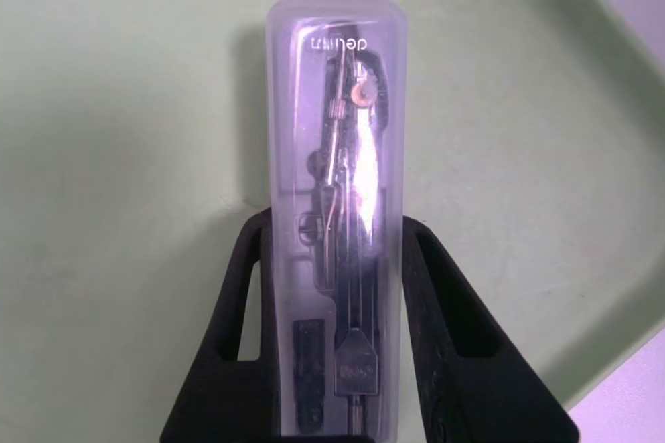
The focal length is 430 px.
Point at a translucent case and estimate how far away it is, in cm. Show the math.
Location: (337, 41)
Edge pixels: (273, 227), (400, 227)
Apparent span = 400 − 273 = 127 px
Actual span ≈ 3.3 cm
Depth = focal length × actual span / apparent span = 430 × 3.3 / 127 = 11.2 cm
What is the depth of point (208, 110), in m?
0.127
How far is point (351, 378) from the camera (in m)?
0.116
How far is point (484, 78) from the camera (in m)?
0.126
